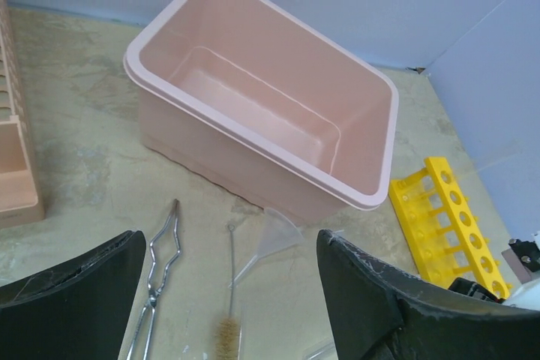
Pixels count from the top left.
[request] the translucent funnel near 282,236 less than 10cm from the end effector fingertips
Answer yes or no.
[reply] no
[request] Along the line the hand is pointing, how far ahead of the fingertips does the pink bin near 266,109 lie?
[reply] 34.6cm
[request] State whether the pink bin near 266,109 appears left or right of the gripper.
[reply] right
